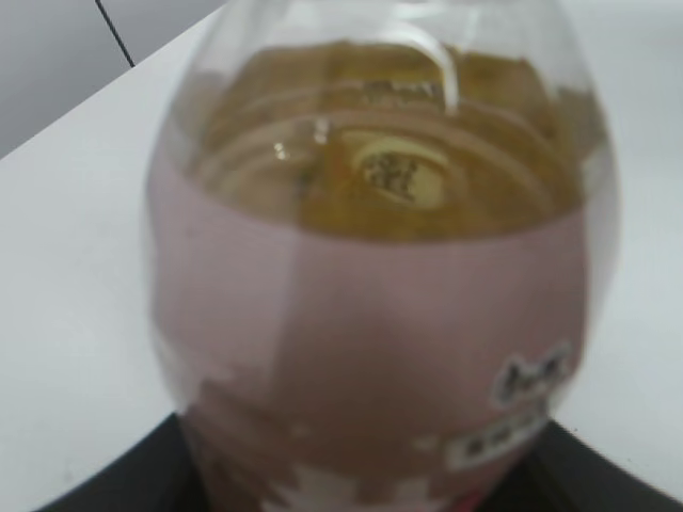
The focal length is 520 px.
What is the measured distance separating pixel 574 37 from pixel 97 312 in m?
0.344

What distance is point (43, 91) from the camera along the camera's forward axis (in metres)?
0.477

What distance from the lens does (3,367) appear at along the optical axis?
0.258 metres

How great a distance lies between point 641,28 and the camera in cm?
33.9

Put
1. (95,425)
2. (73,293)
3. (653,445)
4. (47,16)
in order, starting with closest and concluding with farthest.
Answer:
(653,445)
(95,425)
(73,293)
(47,16)

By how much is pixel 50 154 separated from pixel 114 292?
16.6cm

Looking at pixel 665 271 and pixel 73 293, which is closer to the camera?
pixel 665 271

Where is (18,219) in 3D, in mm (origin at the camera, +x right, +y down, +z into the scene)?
(-206, -12, 338)

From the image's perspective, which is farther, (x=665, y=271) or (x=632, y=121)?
(x=632, y=121)

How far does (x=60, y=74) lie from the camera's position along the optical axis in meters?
0.484

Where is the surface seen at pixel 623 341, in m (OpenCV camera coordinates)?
(0.111, 0.040, 0.207)

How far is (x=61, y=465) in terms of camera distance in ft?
0.710

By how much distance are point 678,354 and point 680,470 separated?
0.044 m

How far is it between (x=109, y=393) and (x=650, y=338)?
0.227 meters

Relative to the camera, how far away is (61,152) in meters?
0.383

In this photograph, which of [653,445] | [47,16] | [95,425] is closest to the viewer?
[653,445]

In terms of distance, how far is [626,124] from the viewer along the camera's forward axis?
28.5cm

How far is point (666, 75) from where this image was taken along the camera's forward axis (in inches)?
11.97

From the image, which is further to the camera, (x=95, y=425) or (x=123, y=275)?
(x=123, y=275)

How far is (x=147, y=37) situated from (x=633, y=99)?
453mm

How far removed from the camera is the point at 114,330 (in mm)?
260

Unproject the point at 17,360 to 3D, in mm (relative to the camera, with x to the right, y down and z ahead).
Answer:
(-159, 59, 260)

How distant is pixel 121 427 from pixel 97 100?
0.295 m
